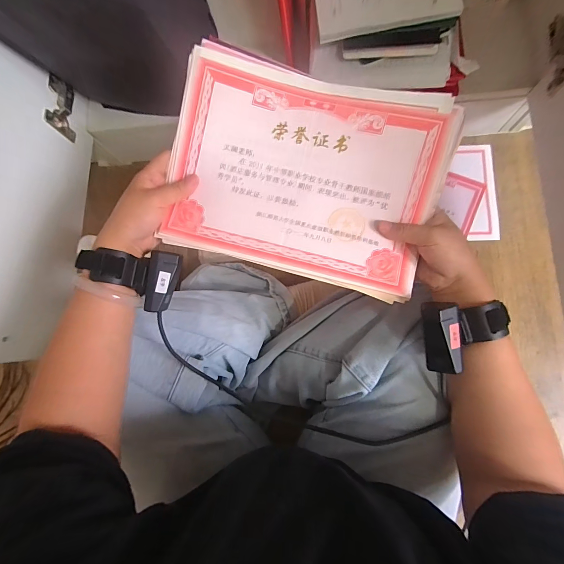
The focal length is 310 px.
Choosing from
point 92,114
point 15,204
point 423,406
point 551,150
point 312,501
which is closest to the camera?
point 312,501

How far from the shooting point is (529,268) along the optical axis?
57.1 centimetres

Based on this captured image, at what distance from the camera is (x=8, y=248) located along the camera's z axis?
1.388ft

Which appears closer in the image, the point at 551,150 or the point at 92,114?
the point at 551,150

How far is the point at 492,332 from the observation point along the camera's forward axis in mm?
303

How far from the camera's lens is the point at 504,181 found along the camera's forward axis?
599 millimetres

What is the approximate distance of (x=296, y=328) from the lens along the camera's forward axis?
1.522 feet

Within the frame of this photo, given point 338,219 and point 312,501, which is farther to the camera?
point 338,219

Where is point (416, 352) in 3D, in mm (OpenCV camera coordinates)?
(151, 79, 353)

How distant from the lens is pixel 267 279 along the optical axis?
0.53 metres

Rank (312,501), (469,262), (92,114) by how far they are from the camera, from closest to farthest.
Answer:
1. (312,501)
2. (469,262)
3. (92,114)

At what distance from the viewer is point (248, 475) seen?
0.27m

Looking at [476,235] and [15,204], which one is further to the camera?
[476,235]

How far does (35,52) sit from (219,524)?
1.965 ft

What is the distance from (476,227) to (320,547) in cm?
57.8

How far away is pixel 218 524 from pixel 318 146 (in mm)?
361

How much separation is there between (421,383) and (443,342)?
0.08 m

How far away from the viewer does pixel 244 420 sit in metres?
0.49

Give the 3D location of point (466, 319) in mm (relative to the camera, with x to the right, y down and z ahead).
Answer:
(185, 38, 314)

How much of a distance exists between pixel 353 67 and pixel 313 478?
0.54 meters

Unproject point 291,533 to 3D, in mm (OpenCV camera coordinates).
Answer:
(7, 175, 218)

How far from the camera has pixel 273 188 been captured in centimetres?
35.6

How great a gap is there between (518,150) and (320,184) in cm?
51.8
